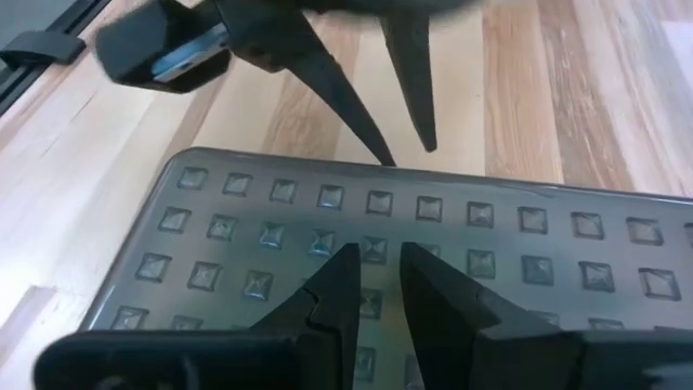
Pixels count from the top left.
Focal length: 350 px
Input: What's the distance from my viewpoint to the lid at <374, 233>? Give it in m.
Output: 0.144
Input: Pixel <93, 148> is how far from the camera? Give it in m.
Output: 0.186
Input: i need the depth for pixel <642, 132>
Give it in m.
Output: 0.180
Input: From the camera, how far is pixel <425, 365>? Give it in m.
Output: 0.084
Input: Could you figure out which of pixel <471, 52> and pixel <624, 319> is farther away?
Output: pixel <471, 52>
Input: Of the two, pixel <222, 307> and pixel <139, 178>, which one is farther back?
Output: pixel <139, 178>
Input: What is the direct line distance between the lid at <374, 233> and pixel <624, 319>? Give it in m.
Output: 0.096
